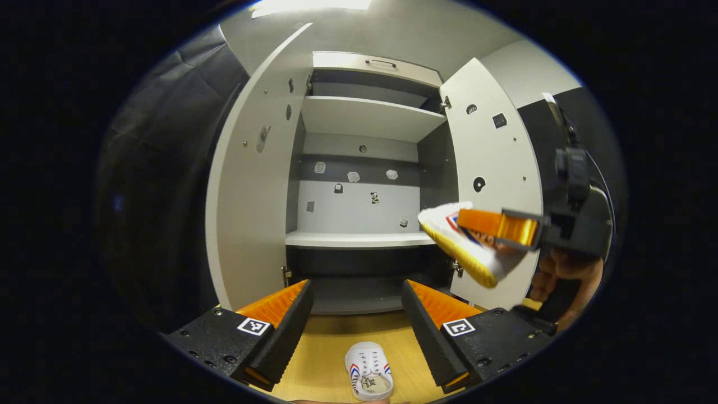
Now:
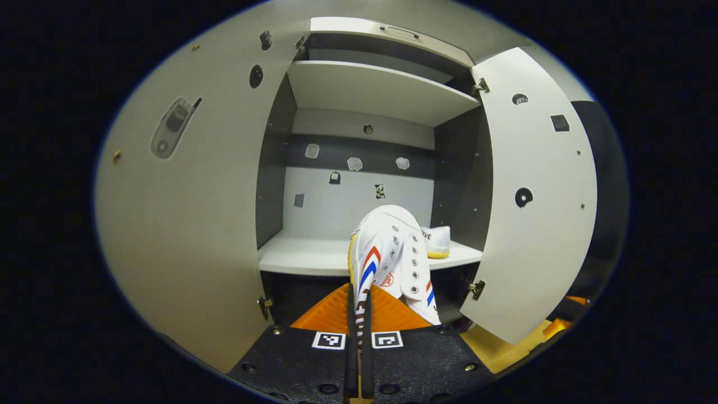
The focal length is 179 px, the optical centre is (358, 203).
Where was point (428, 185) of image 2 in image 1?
[415, 191]
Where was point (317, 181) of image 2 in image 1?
[324, 191]
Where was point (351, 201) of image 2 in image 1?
[352, 206]
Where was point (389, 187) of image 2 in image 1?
[382, 194]
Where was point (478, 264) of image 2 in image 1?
hidden
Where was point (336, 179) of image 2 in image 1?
[339, 189]
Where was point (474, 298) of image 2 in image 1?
[459, 276]
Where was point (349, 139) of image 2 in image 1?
[348, 157]
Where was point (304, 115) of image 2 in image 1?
[312, 139]
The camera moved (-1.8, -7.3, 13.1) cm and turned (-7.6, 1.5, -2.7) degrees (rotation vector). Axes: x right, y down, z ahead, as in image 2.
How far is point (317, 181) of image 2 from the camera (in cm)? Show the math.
In image 1: (324, 191)
Lens distortion: small
With the camera's turn undone = (324, 191) rotated by (7.6, -1.5, 2.7) degrees = (320, 165)
Shift in y = 165 − 181 = -16 px
Pixels from centre = 165 − 203 = -38 px
Depth = (focal length × move down − pixels from centre × move ahead) / shift = (179 × (-7.3) − (-38) × 13.1) / (-16) = (-1306.7 − (-497.8)) / (-16) = -808.9 / (-16) = 50.6 cm
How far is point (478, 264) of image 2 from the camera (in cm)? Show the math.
In image 1: hidden, so can't triangulate
Depth by eye ≈ 32.3 cm
